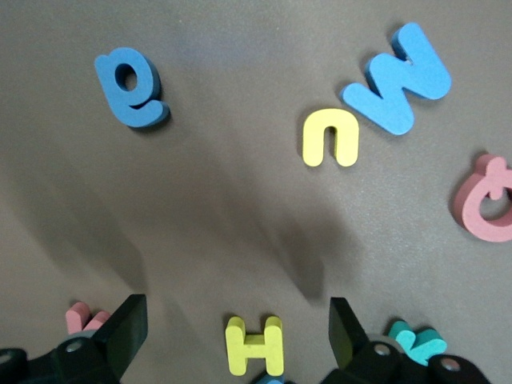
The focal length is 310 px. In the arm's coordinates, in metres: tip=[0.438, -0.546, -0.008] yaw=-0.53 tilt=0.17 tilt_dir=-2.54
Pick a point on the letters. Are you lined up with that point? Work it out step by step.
Letters: at (254, 345)
Going straight down, the gripper lands at: (239, 311)
Error right in the picture ≈ 0.009 m
Error up in the picture ≈ -0.015 m
Picture right, in the arm's axes = (cos(yaw), sin(yaw)) = (cos(-0.53), sin(-0.53)) = (0.863, -0.506)
Picture up, in the arm's axes = (-sin(yaw), cos(yaw)) = (0.506, 0.863)
Move = error right × picture right + error up × picture up = 0.009 × (0.863, -0.506) + (-0.015) × (0.506, 0.863) = (0.000, -0.017) m
Goal = tip + move = (0.438, -0.546) + (0.000, -0.017) = (0.438, -0.563) m
Distance to move = √(0.000² + (-0.017)²) = 0.017 m
Lined up (within 0.02 m)? 0.017 < 0.02, so yes
